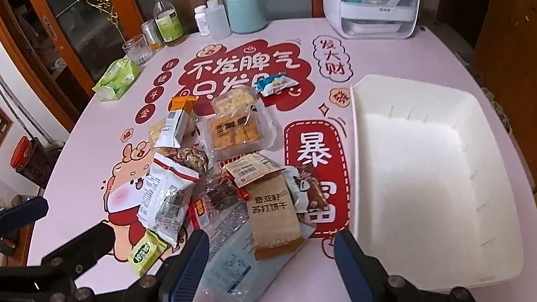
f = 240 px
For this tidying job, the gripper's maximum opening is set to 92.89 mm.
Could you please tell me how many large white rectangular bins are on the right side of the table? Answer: Just one.
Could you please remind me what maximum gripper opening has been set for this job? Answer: The maximum gripper opening is set to 92.89 mm.
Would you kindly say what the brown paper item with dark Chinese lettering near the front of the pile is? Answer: It is a pack of soda crackers.
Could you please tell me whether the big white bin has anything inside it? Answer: It is empty.
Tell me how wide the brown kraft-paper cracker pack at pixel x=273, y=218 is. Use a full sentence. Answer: For the brown kraft-paper cracker pack at pixel x=273, y=218, the width is 5.9 cm.
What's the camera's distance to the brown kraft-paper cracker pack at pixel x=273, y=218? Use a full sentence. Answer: The camera sees the brown kraft-paper cracker pack at pixel x=273, y=218 at a depth of 28.9 cm.
